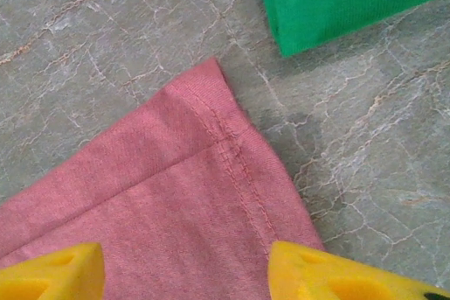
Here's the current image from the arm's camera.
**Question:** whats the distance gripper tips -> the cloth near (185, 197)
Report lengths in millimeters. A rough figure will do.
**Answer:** approximately 42 mm

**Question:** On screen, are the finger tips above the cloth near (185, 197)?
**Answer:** no

